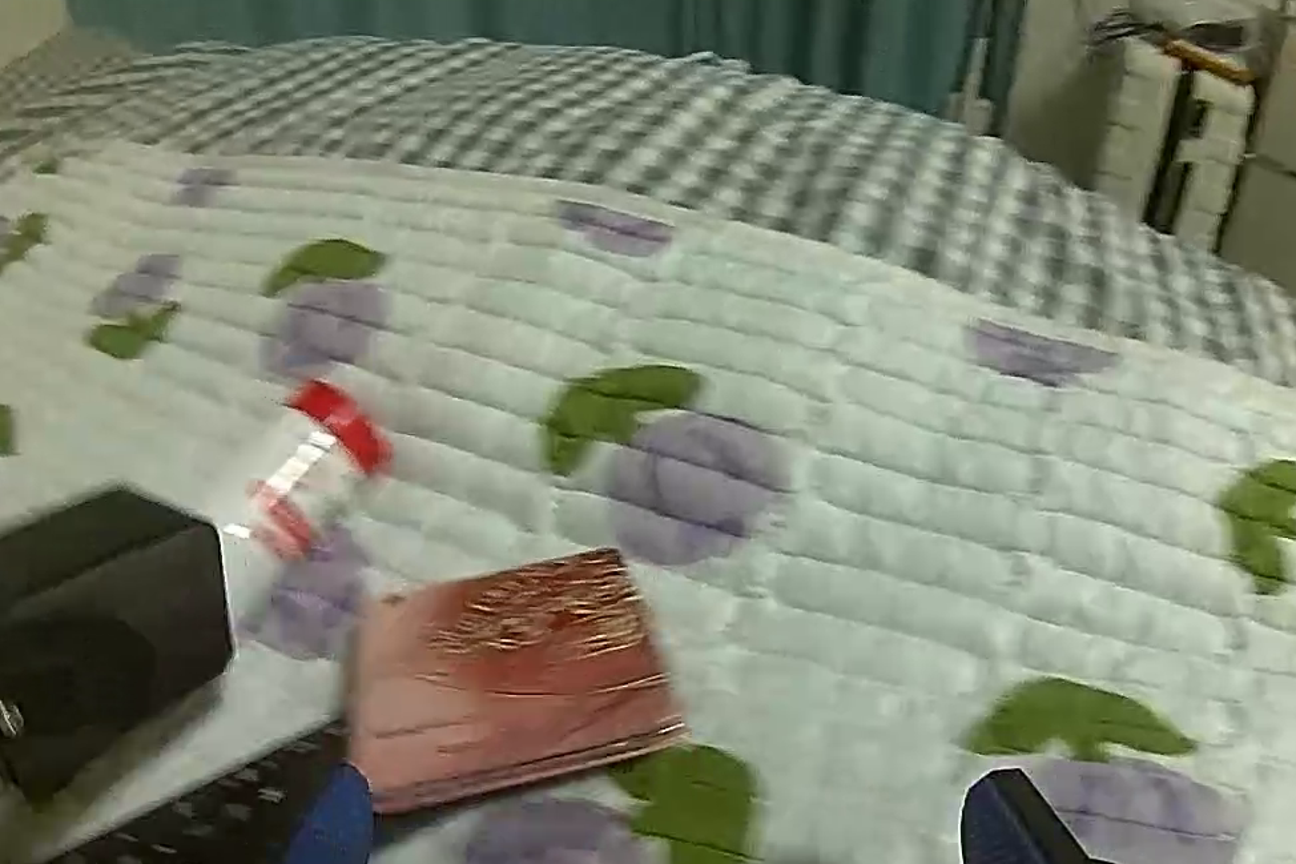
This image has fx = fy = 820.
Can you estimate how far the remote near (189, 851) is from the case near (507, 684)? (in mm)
83 millimeters
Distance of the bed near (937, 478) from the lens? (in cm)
20.4 centimeters
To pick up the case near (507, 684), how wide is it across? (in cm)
6.9 centimeters
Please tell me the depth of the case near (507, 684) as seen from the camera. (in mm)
169 millimeters
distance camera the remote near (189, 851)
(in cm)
14.9 centimeters
